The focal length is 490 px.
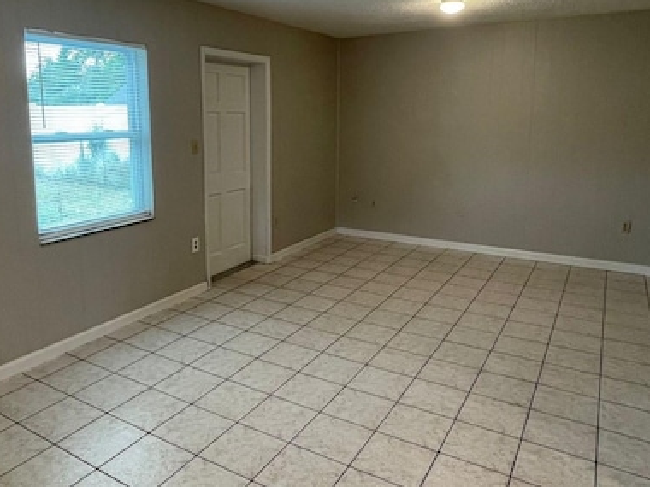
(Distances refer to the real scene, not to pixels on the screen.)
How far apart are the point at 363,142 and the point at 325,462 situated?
4.18 m

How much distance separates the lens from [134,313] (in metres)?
3.52

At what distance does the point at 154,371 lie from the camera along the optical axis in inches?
114

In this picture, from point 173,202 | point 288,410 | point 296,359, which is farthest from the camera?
point 173,202

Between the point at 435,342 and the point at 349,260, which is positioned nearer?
the point at 435,342

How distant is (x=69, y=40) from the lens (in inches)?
108

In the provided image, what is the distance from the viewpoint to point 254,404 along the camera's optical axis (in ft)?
8.60

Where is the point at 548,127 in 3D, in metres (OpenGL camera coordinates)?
(2.13, 1.15, -4.86)

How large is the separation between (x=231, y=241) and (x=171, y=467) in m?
2.81

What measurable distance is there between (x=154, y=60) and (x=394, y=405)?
2741 millimetres

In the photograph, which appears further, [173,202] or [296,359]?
[173,202]

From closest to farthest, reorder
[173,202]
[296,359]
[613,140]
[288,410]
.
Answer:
[288,410], [296,359], [173,202], [613,140]

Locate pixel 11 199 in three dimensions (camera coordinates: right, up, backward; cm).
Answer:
(-177, 25, -259)

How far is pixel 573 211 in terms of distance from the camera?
495 cm

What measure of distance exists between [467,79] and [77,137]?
387cm

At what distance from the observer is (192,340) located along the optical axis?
10.8ft

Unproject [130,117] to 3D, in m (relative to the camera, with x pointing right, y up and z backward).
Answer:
(-1.38, 0.90, -3.26)

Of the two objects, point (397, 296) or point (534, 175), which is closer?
point (397, 296)

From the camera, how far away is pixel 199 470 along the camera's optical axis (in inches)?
84.1

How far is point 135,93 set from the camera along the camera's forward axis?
3271 millimetres

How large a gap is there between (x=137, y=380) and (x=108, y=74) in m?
1.96

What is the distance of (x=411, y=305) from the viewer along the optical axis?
3998mm

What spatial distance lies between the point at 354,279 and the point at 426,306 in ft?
2.69
